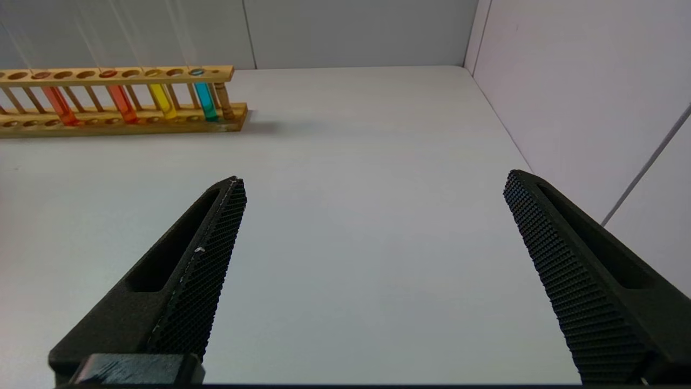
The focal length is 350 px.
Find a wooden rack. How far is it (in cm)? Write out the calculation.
Position in the image: (27, 122)
Endpoints: (122, 67), (124, 134)
Apparent size = sqrt((124 - 122)^2 + (134 - 67)^2) = 67 px
Actual size: about 9.1 cm
Distance = focal length * actual size / apparent size = 350 * 9.1 / 67 = 47.5 cm
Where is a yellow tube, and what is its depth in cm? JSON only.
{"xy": [157, 89], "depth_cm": 50.4}
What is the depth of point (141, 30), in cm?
64.9
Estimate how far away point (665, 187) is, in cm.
27.2
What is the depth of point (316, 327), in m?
0.26
